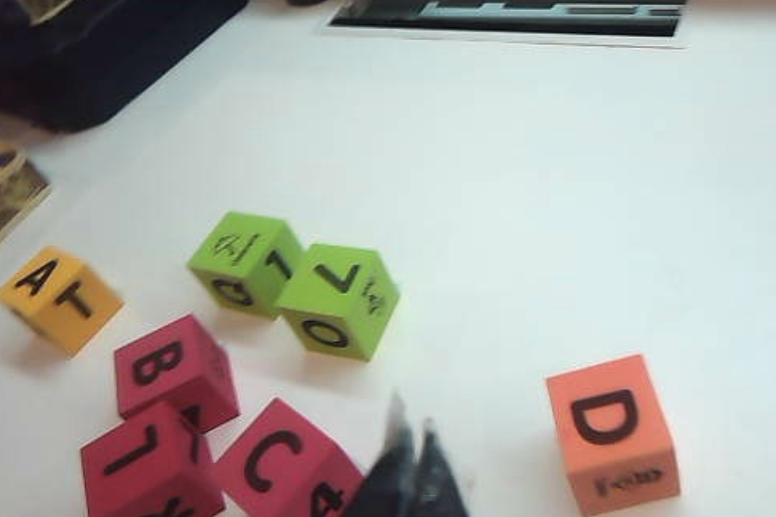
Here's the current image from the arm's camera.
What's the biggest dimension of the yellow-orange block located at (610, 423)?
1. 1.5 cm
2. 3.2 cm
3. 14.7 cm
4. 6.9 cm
4.
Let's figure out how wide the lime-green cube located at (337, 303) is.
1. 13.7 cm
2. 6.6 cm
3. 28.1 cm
2.
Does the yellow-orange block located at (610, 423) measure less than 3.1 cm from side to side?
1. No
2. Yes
1.
